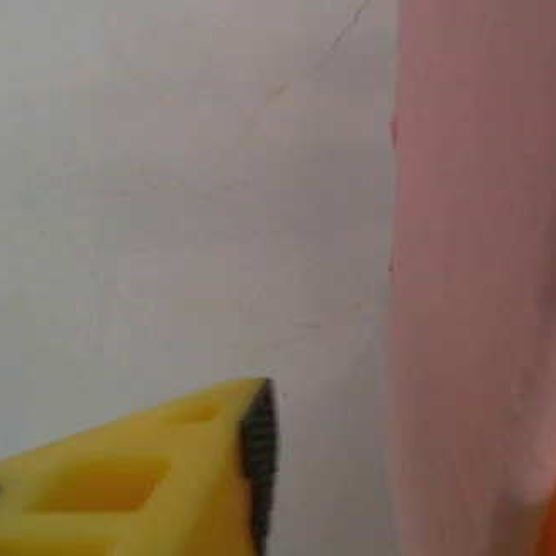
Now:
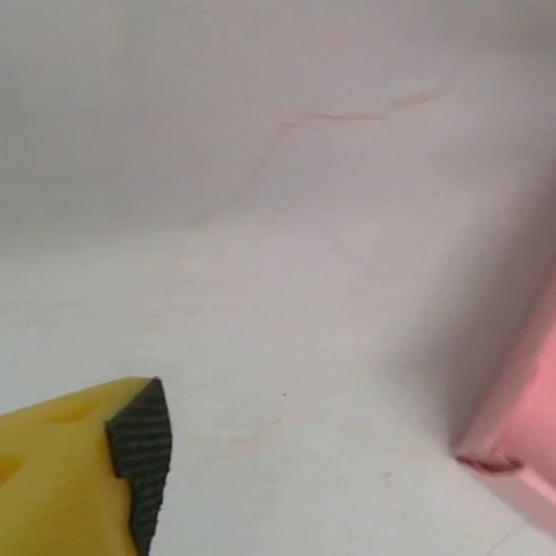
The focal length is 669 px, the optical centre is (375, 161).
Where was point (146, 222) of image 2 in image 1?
[232, 96]
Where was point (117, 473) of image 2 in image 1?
on the gripper
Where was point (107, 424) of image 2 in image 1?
on the gripper
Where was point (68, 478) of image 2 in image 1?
on the gripper
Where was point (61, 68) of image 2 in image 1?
out of view
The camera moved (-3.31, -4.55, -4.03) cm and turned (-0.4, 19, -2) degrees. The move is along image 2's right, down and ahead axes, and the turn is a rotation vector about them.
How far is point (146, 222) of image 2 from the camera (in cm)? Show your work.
Match in image 1: (232, 96)
Lens distortion: small
With the camera's turn undone = (232, 96) rotated by (0.4, -19, 2) degrees = (-25, 72)
Parallax in x = -25 - 146 = -171 px
Pixels from centre = -25 - 375 = -400 px
Depth = (focal length * move right - pixels from centre * move ahead) / parallax = (669 * (-3.31) - (-400) * (-4.03)) / (-171) = (-2214.39 - 1612) / (-171) = -3826.39 / (-171) = 22.4 cm
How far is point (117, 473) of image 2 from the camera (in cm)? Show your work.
Match in image 1: it moves with the camera, so can't triangulate
Estimated depth ~ 7.9 cm
